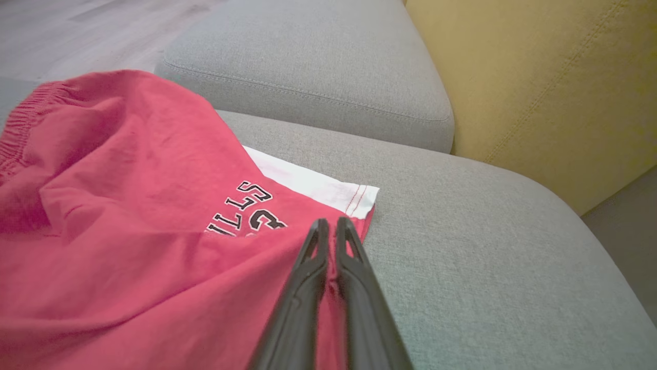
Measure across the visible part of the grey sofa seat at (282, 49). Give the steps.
True size ≈ 49.1 cm
Endpoints: (187, 31), (440, 79)
Apparent size = √((440 − 187)² + (79 − 31)²) = 258 px
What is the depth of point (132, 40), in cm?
109.3
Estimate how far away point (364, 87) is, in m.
0.424
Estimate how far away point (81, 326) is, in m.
0.089
